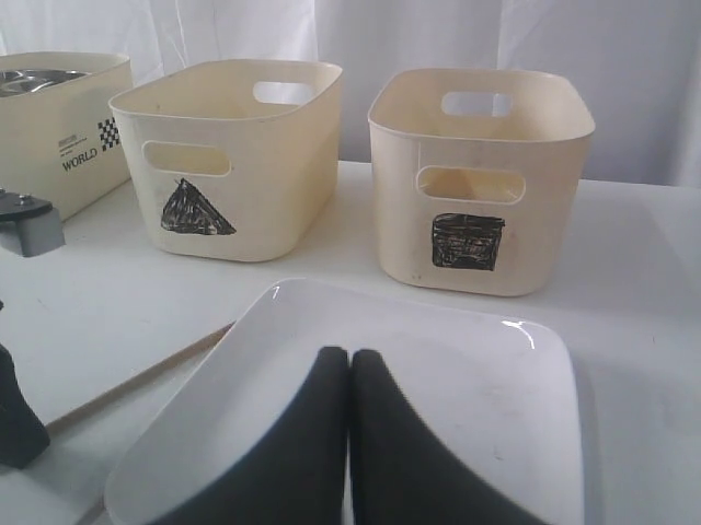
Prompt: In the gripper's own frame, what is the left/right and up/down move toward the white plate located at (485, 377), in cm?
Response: Right by 9.5 centimeters; down by 14.2 centimeters

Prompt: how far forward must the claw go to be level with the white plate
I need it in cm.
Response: About 20.9 centimeters

